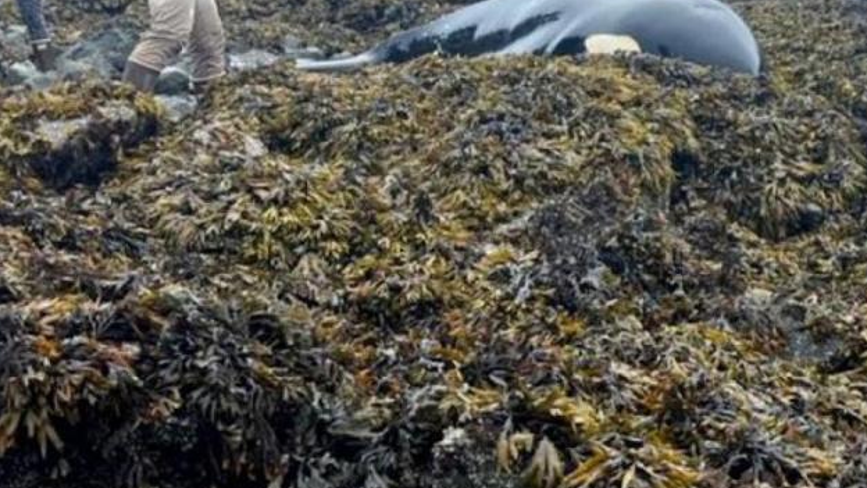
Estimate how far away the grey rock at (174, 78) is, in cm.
744.9
